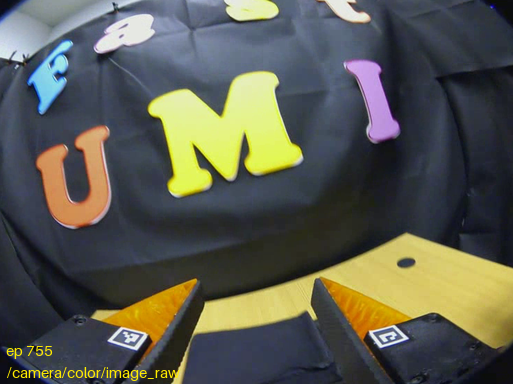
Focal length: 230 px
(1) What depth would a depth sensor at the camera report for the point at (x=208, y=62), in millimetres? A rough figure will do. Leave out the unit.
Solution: 403
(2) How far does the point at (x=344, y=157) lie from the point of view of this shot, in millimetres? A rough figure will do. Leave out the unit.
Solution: 462
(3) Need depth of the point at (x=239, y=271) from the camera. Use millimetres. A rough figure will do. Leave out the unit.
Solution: 455
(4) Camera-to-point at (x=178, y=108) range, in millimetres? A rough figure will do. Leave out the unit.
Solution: 402
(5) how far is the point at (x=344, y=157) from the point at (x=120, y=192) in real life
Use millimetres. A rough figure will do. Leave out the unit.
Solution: 491
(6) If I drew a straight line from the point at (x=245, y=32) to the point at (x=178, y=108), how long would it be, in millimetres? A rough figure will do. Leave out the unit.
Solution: 275
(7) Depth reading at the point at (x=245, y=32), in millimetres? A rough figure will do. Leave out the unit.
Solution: 405
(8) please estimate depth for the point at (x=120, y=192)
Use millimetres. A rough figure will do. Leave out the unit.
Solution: 401
